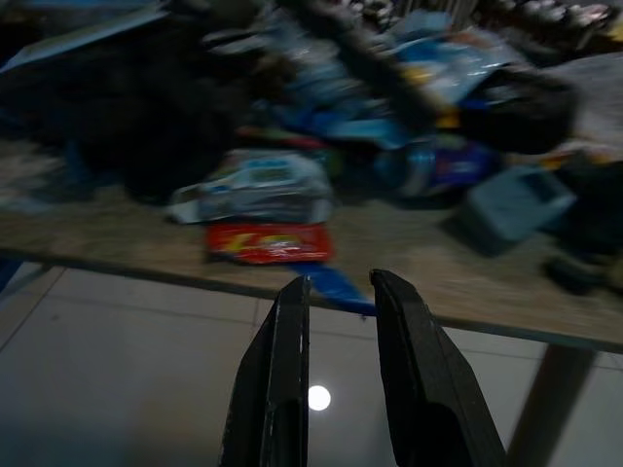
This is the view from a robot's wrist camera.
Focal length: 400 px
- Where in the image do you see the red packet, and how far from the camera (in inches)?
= (271, 243), 9.3 inches
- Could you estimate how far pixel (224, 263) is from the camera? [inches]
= 8.7
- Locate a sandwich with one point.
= Not in frame
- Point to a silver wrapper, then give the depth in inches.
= (256, 184), 9.9 inches
